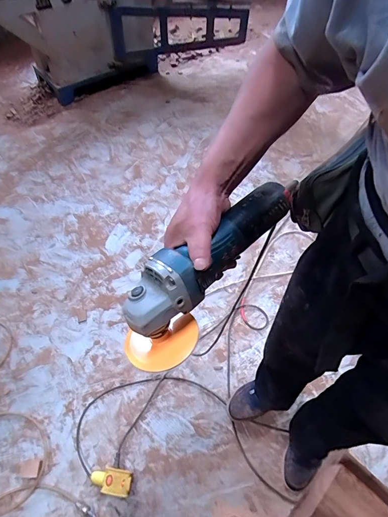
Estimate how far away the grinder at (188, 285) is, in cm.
38.4
